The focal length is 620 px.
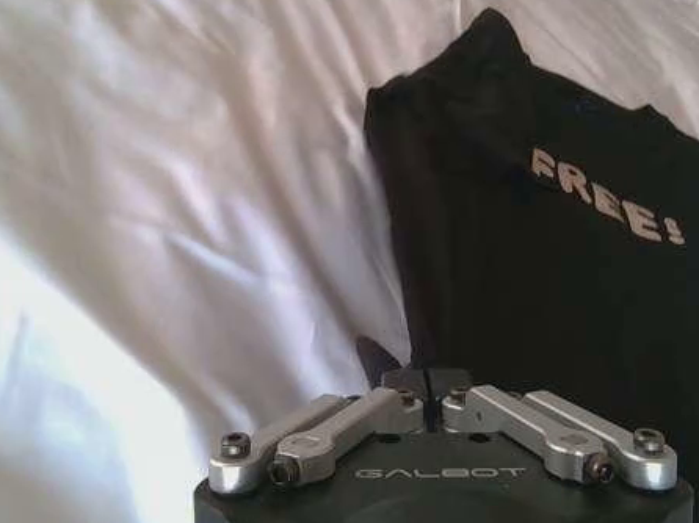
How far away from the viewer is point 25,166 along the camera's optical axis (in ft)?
1.05

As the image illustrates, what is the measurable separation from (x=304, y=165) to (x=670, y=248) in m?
0.34

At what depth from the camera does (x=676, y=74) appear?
927 millimetres

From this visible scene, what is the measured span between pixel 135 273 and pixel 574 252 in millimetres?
329

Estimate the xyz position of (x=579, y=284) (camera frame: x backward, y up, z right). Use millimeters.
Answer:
(-451, -17, 172)

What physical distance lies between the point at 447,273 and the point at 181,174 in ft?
0.57

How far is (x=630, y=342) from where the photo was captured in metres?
0.43

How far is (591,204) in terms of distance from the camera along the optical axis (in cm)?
54.6

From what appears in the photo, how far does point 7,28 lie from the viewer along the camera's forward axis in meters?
0.39

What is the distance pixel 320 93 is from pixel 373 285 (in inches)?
7.99

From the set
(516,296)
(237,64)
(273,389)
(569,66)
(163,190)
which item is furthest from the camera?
(569,66)

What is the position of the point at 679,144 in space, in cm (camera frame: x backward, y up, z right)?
(-67.1, 13.3, 37.6)

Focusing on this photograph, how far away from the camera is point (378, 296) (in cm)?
36.9

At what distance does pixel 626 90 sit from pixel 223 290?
0.68 meters

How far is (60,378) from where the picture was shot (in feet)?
0.85

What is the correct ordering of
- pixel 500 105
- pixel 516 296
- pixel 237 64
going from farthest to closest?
pixel 500 105 > pixel 237 64 > pixel 516 296

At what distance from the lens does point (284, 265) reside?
34.9cm

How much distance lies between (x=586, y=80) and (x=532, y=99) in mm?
186

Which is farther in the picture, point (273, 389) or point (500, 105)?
point (500, 105)

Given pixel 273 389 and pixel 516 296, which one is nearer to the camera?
pixel 273 389

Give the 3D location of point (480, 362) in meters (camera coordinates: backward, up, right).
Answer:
(-0.357, -0.059, 0.076)

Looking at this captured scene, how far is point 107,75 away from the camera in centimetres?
39.6

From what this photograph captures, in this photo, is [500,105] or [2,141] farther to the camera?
[500,105]
